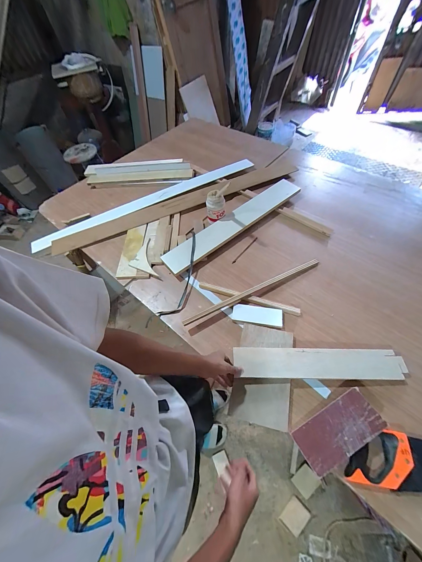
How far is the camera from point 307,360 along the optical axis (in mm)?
616

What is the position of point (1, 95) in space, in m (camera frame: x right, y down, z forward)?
(-1.636, -1.452, 1.713)

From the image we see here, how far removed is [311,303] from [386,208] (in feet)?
1.977

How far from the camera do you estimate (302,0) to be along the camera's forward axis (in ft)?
5.421

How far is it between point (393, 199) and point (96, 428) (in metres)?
1.288

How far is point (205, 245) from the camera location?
869mm

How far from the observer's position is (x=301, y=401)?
596mm

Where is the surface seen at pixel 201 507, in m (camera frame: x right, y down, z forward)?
(-0.045, 1.061, 1.028)

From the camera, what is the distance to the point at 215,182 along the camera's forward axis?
3.625 ft

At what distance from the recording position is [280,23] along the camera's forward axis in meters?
1.637

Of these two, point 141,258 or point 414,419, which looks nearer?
point 414,419

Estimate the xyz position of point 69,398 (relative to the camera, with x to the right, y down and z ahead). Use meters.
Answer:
(-0.145, 0.120, 0.225)

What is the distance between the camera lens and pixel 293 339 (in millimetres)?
682

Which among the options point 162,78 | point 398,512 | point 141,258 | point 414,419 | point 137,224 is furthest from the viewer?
point 162,78

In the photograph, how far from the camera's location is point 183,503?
387mm

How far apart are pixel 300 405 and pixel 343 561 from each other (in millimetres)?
936

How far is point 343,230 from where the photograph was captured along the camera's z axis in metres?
0.888

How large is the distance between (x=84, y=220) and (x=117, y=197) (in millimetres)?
220

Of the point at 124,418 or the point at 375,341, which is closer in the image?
the point at 124,418

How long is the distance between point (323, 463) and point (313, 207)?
0.924m

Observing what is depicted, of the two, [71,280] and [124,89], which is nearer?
[71,280]

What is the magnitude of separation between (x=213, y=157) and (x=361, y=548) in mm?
2008

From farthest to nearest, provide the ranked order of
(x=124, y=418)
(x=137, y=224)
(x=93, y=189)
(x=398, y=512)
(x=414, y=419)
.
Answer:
(x=93, y=189), (x=137, y=224), (x=414, y=419), (x=398, y=512), (x=124, y=418)
